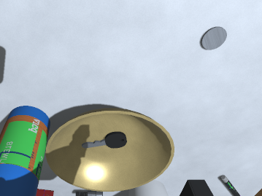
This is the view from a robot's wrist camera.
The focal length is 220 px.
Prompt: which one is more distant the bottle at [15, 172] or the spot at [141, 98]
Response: The spot at [141, 98] is more distant.

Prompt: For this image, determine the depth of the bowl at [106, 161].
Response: It's roughly 27.3 cm from the lens.

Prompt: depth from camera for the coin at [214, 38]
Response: Close to 20.0 cm.

